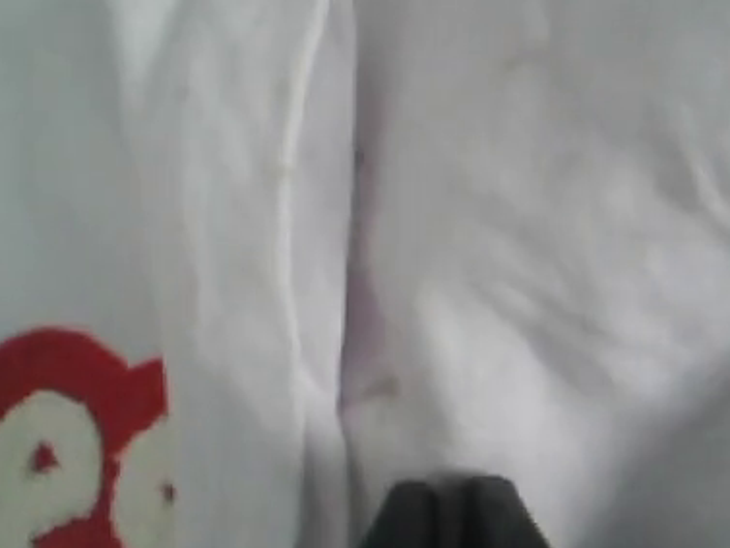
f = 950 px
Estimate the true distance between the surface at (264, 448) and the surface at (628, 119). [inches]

2.6 in

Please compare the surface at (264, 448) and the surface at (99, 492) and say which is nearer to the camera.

the surface at (264, 448)

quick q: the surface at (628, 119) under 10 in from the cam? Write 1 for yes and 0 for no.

1

